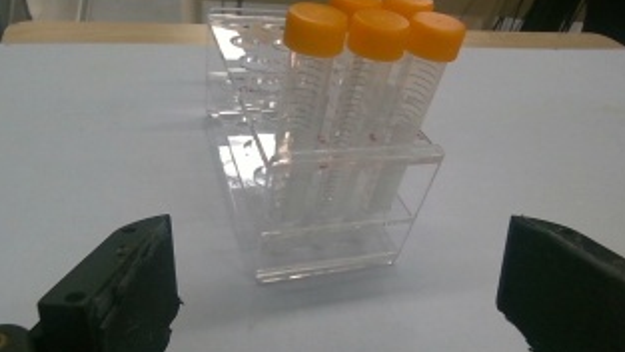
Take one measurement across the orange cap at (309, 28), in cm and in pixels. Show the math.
Physical span ≈ 1.9 cm
Edges: (287, 24), (343, 35)
Span in pixels = √((343 − 287)² + (35 − 24)²) = 57 px
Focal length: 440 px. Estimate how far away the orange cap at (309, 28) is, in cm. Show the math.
Distance = focal length × physical span ÷ span in pixels = 440 × 1.9 ÷ 57 = 14.7 cm
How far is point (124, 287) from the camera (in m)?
0.070
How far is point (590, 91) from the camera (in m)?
0.446
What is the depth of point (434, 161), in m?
0.189
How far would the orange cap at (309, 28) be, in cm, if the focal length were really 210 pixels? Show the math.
Distance = focal length × physical span ÷ span in pixels = 210 × 1.9 ÷ 57 = 7.0 cm
